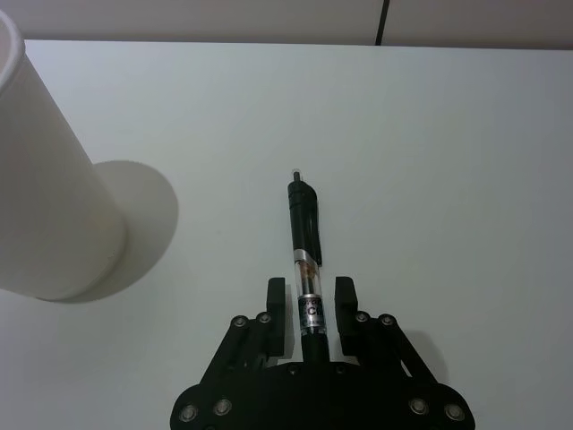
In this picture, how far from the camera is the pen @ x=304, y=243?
About 19.0 centimetres.

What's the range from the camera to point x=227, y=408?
About 10.4 centimetres.

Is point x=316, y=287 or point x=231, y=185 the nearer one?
Point x=316, y=287.

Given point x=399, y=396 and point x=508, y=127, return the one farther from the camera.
Point x=508, y=127.

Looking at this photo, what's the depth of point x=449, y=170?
About 22.2 centimetres.

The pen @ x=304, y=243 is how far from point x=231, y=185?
About 6.3 centimetres.

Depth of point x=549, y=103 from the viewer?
About 25.0 centimetres.

